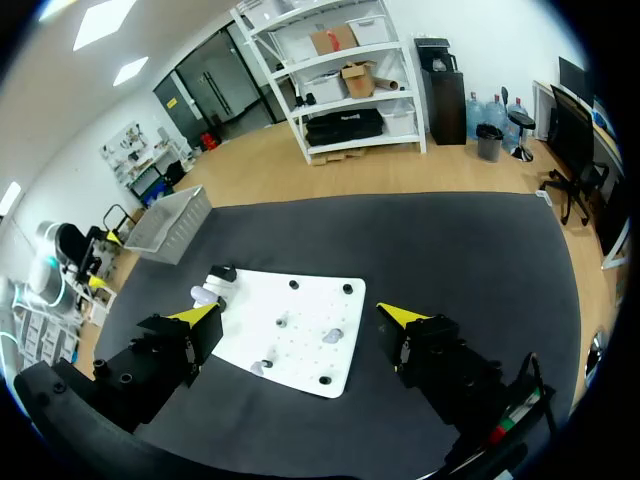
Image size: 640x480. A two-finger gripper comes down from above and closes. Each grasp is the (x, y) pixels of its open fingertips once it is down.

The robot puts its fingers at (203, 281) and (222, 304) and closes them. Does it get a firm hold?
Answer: No

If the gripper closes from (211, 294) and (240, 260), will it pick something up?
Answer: No

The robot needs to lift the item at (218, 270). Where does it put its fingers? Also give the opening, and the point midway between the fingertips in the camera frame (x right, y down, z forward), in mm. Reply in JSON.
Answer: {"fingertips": [[209, 280], [243, 273]], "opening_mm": 84, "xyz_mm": [-148, 80, 363]}

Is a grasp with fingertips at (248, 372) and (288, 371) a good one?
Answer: Yes

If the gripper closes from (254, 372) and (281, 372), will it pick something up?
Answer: Yes

